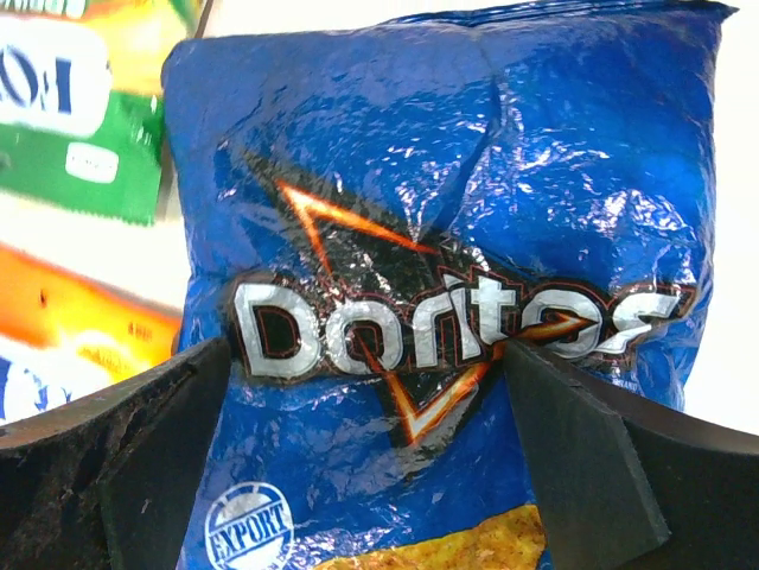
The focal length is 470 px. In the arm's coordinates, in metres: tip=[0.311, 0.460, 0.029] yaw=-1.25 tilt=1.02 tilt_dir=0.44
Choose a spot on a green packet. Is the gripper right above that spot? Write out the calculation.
Green packet: at (80, 59)
Where the gripper would land: (367, 352)
Error right in the image ~ -0.097 m
Error up in the image ~ 0.098 m
Image right, in the arm's axes = (cos(yaw), sin(yaw)) = (cos(-1.25), sin(-1.25)) = (0.315, -0.949)
Image up, in the arm's axes = (-sin(yaw), cos(yaw)) = (0.949, 0.315)
Move = error right * image right + error up * image up = -0.097 * (0.315, -0.949) + 0.098 * (0.949, 0.315) = (0.062, 0.123) m
New position = tip + move = (0.311, 0.460) + (0.062, 0.123) = (0.373, 0.583) m
Length of the move = sqrt(0.062**2 + 0.123**2) = 0.138 m
Lined up (within 0.02 m)? 0.138 >= 0.02, so no
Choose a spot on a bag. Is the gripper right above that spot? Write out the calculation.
Bag: at (415, 192)
Where the gripper would land: (367, 352)
Error right in the image ~ 0.018 m
Error up in the image ~ 0.044 m
Image right, in the arm's axes = (cos(yaw), sin(yaw)) = (cos(-1.25), sin(-1.25)) = (0.315, -0.949)
Image up, in the arm's axes = (-sin(yaw), cos(yaw)) = (0.949, 0.315)
Move = error right * image right + error up * image up = 0.018 * (0.315, -0.949) + 0.044 * (0.949, 0.315) = (0.047, -0.003) m
New position = tip + move = (0.311, 0.460) + (0.047, -0.003) = (0.358, 0.457) m
Length of the move = sqrt(0.047**2 + (-0.003)**2) = 0.047 m
Lined up (within 0.02 m)? 0.047 >= 0.02, so no
